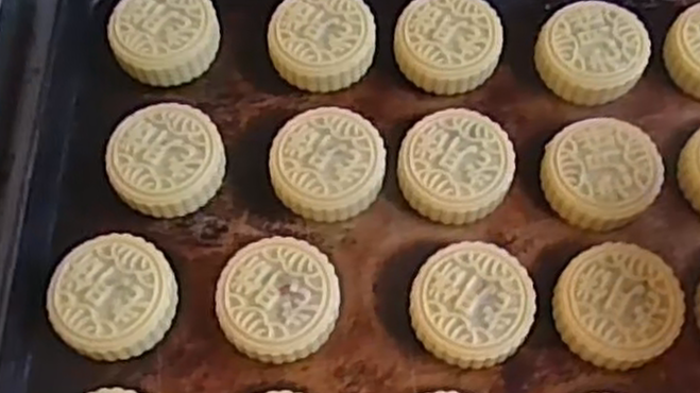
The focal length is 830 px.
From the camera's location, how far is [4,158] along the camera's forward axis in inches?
21.95

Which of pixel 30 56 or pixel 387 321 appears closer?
pixel 387 321

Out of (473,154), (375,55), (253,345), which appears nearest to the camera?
(253,345)

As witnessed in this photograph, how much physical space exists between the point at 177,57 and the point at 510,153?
0.749ft

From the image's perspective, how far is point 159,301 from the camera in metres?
0.479

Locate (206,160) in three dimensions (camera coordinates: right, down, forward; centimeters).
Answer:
(-8.9, -2.2, 52.0)

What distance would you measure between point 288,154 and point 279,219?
0.041 meters

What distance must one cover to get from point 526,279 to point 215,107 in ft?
0.774

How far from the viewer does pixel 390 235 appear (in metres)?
0.521

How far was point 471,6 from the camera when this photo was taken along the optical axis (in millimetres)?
568

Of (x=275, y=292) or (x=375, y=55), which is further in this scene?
(x=375, y=55)

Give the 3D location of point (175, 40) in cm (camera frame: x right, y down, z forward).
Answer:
(-11.5, -10.3, 55.7)

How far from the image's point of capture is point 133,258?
0.484m

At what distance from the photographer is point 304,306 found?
1.555 ft

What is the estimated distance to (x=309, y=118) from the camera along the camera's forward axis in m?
0.530

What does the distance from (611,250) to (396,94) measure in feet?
0.583

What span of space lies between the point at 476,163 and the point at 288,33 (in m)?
0.155

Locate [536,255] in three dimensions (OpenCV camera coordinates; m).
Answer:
(0.115, 0.036, 0.508)

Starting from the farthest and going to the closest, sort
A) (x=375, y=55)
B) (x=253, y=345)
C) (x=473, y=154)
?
1. (x=375, y=55)
2. (x=473, y=154)
3. (x=253, y=345)

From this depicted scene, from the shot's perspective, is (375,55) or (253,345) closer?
(253,345)

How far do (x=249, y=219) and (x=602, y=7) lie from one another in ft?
0.910

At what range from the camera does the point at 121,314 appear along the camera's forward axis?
47.0 cm

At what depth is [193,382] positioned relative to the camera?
477 mm
